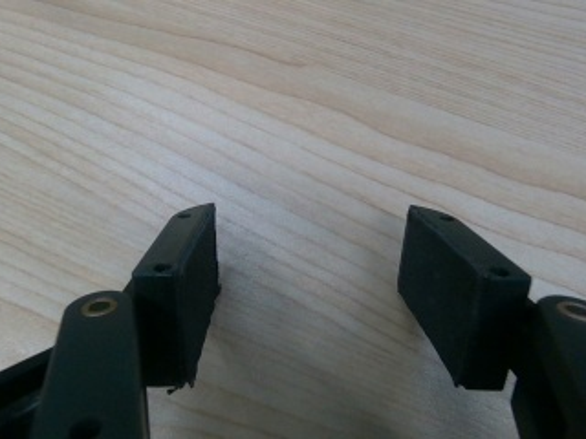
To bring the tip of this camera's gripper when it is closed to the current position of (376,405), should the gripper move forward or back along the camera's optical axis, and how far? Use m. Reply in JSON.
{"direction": "back", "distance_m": 0.017}

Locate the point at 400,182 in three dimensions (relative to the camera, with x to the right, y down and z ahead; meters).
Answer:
(0.033, -0.012, 0.126)

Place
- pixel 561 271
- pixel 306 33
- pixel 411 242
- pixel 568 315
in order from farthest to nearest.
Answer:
1. pixel 306 33
2. pixel 561 271
3. pixel 411 242
4. pixel 568 315

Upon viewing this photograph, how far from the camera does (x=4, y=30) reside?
0.153 metres

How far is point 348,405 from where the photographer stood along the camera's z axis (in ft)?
0.311

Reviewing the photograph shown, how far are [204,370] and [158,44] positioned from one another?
4.87 inches

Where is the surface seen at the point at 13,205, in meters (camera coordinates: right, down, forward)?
(-0.085, -0.004, 0.116)

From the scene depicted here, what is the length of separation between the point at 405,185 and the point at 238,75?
2.85 inches

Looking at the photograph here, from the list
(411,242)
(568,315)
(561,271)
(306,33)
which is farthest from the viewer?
(306,33)

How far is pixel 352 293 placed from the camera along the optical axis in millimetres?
108

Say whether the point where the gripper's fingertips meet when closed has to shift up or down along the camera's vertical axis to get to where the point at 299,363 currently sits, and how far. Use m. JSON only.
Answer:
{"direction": "down", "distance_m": 0.027}

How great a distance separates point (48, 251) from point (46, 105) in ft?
0.193

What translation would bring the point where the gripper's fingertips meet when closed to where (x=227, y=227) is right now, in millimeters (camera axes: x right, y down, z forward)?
(-21, -6, 3)

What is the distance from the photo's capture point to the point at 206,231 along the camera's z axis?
0.082 meters

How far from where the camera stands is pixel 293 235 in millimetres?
116

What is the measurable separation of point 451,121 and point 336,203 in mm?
54

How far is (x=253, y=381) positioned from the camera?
96mm

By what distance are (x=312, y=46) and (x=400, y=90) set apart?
0.127ft

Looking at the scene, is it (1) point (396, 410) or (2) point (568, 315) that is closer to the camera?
(2) point (568, 315)

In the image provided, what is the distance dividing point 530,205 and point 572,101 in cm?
5.2

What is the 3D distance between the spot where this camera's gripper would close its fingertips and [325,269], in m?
0.009

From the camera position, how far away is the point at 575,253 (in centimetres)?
11.8

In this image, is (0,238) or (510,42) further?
(510,42)

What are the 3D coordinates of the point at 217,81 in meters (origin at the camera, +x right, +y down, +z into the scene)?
(-0.028, -0.051, 0.144)

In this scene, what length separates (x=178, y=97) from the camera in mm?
140

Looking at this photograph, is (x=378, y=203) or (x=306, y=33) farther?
(x=306, y=33)

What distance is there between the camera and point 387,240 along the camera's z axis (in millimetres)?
116
